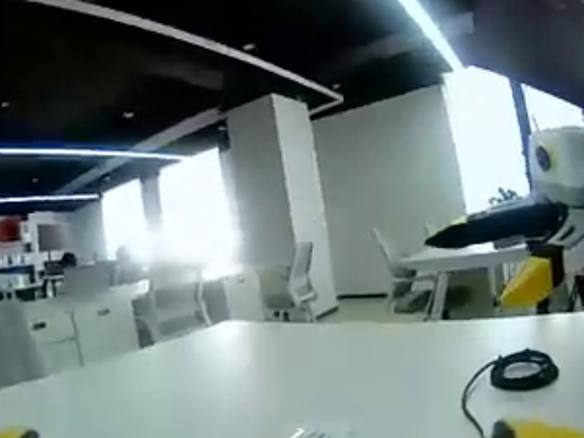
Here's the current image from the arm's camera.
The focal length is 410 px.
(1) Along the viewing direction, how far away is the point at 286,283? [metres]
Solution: 3.51 m
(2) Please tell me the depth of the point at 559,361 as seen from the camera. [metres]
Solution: 0.44 m
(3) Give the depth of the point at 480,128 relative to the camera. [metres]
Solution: 4.22 m
